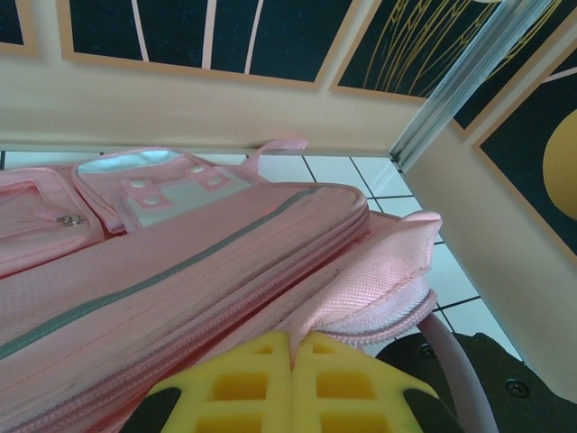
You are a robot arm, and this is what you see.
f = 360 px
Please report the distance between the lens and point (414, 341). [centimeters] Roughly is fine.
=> Estimated at 13 cm.
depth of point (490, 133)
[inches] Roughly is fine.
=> Close to 23 in.
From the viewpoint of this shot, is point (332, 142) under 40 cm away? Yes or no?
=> No
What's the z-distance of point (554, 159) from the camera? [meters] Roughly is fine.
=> I'd estimate 0.52 m.
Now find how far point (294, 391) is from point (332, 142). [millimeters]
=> My estimate is 616 mm.
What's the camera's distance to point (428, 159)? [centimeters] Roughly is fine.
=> It's about 70 cm away.
